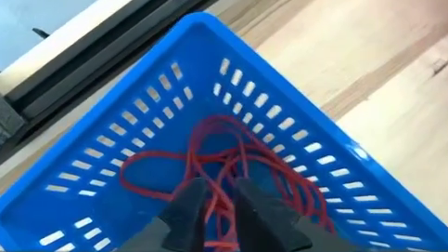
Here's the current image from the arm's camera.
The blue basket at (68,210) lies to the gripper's left.
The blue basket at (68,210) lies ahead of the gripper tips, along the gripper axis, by 2.4 centimeters.
